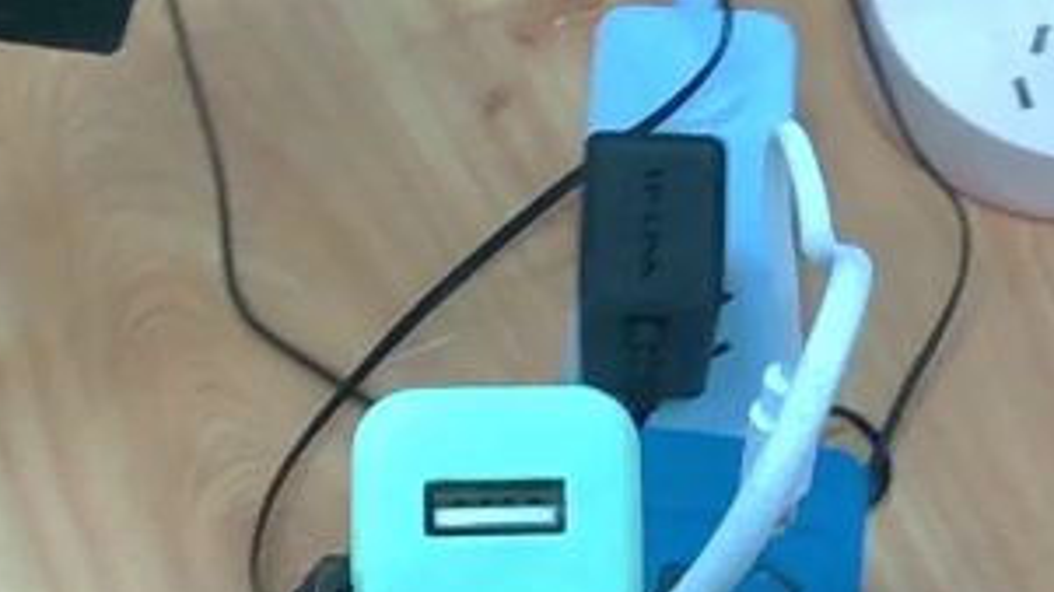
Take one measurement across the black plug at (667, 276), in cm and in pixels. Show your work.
Physical span ≈ 2.5 cm
Endpoints: (579, 276), (723, 276)
Span in pixels = 723 - 579 = 144 px
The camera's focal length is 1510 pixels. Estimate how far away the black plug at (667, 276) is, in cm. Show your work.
Distance from the camera = focal length * physical span / span in pixels = 1510 * 2.5 / 144 = 26.2 cm
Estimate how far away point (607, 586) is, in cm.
13.0
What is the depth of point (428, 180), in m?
0.355
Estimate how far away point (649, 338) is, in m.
0.262
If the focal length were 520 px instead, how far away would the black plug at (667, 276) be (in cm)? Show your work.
Distance from the camera = focal length * physical span / span in pixels = 520 * 2.5 / 144 = 9.0 cm
